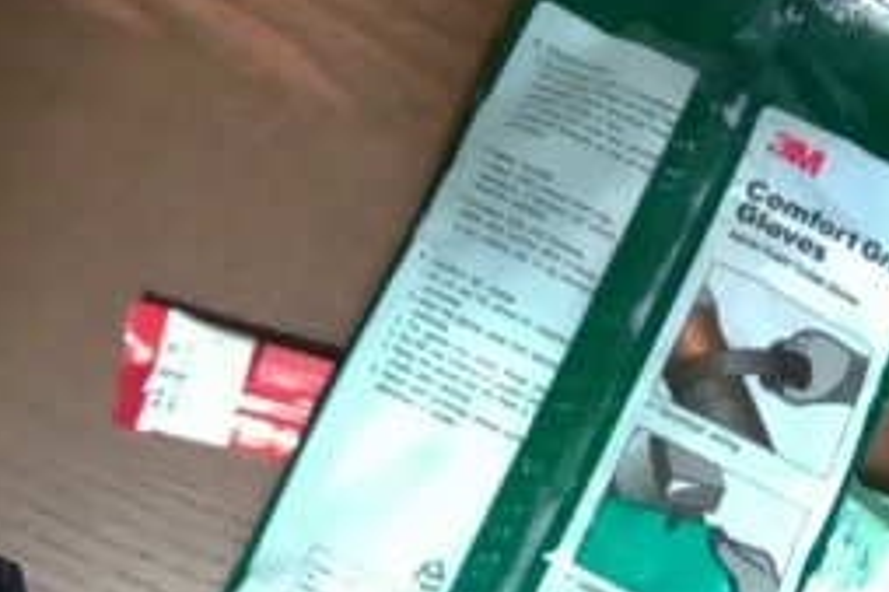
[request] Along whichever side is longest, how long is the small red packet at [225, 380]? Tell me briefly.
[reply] 5.3 centimetres end to end.
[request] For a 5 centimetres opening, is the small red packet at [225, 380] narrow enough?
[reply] yes
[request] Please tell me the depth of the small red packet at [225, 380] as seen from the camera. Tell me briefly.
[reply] Somewhere near 30.3 centimetres.
